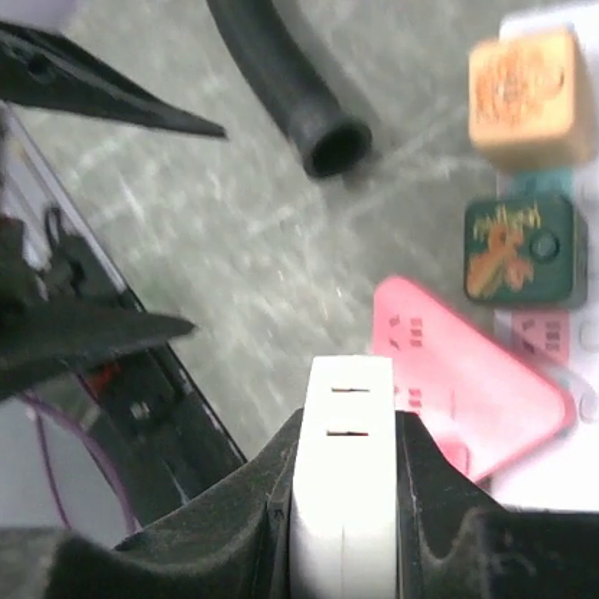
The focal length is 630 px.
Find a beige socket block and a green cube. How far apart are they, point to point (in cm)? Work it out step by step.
Beige socket block: at (528, 80), depth ≈ 31.9 cm
Green cube: at (524, 230), depth ≈ 31.8 cm
Gap in the image plane ≈ 7.7 cm
Depth gap = 31.9 - 31.8 = 0.1 cm
Straight-line distance = √(gap in the image plane² + depth gap²) = √(7.7² + 0.1²) = 7.7 cm
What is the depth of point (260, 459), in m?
0.108
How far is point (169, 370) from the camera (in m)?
0.525
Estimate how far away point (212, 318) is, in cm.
51.0
